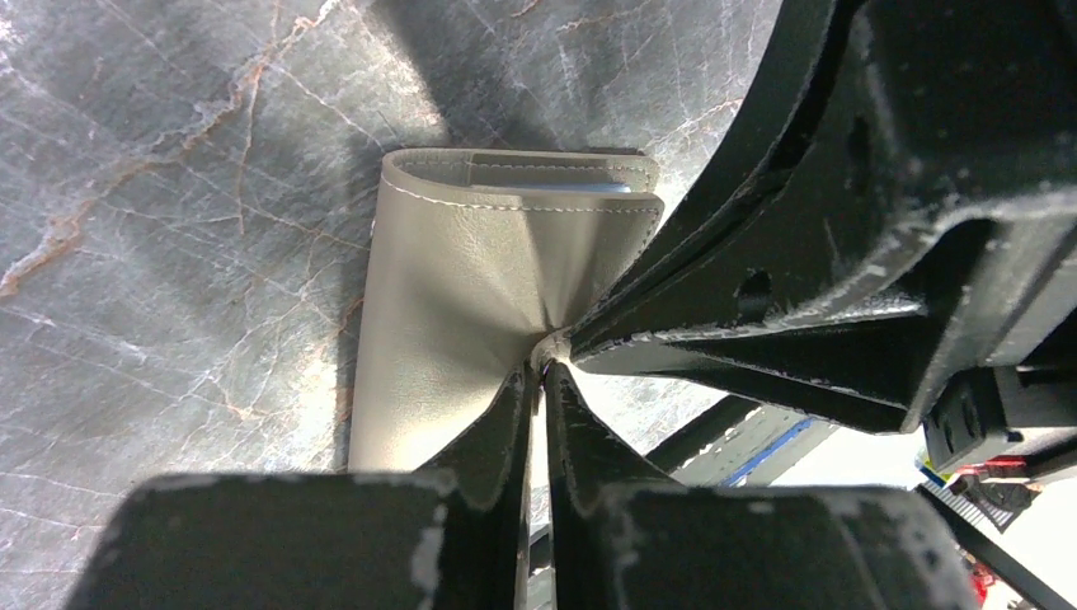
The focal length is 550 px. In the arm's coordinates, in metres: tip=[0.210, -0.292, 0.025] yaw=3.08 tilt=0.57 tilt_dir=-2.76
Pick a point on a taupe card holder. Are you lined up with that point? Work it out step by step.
Taupe card holder: at (457, 294)
Where the gripper would land: (505, 333)
Offset right in the picture ≈ -0.019 m
Offset up in the picture ≈ 0.032 m
Picture right, in the arm's axes = (cos(yaw), sin(yaw)) = (cos(3.08), sin(3.08)) = (-0.998, 0.062)
Picture up, in the arm's axes = (-sin(yaw), cos(yaw)) = (-0.062, -0.998)
Move = offset right × picture right + offset up × picture up = -0.019 × (-0.998, 0.062) + 0.032 × (-0.062, -0.998) = (0.017, -0.033) m
New position = tip + move = (0.210, -0.292) + (0.017, -0.033) = (0.227, -0.325) m
Length of the move = √(0.017² + (-0.033)²) = 0.037 m
Lined up (within 0.02 m)? 0.037 ≥ 0.02, so no
